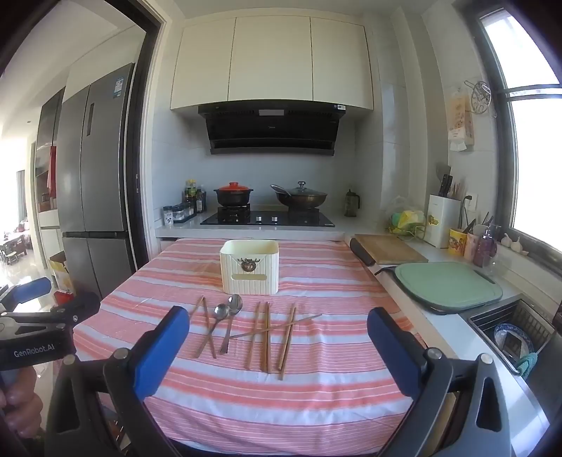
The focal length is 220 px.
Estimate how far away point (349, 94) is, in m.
1.02
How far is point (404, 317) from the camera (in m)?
0.47
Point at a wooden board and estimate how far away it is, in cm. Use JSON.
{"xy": [387, 249], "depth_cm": 75.9}
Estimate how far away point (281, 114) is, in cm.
119.4
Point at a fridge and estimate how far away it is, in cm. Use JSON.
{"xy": [94, 221], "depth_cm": 100.7}
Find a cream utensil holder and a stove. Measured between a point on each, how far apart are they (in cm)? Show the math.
Cream utensil holder: at (248, 262), depth ≈ 57.0 cm
Stove: at (233, 214), depth ≈ 130.6 cm
Offset in the image plane ≈ 29.9 cm
Depth offset = 130.6 − 57.0 = 73.6 cm
Distance = √(offset in the image plane² + depth offset²) = √(29.9² + 73.6²) = 79.4 cm
